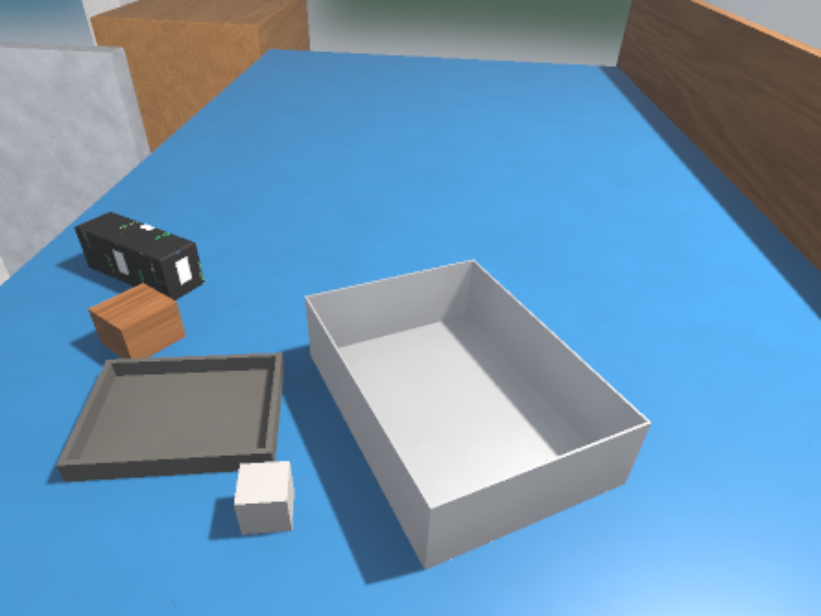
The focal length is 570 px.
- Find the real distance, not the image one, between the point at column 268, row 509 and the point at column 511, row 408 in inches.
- 7.5 inches
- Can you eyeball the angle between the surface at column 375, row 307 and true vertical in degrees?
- 0 deg
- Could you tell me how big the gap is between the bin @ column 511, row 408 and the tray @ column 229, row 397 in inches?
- 0.9 inches
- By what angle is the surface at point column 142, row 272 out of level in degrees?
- 90 deg
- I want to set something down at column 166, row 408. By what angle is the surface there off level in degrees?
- 0 deg
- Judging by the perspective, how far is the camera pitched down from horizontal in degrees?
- 34 deg
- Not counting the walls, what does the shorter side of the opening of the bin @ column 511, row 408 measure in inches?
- 5.7 inches
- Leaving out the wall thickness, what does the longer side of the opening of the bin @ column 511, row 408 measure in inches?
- 8.1 inches
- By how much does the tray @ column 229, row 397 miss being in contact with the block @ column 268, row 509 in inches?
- 0.7 inches
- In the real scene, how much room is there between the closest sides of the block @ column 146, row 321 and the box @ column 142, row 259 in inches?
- 0.9 inches
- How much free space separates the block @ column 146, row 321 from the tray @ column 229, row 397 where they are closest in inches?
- 0.4 inches
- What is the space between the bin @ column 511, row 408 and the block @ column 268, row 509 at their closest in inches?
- 2.0 inches
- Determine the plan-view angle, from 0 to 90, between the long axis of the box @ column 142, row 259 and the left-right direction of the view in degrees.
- 30 deg
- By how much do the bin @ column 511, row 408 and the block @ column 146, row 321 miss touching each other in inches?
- 4.3 inches
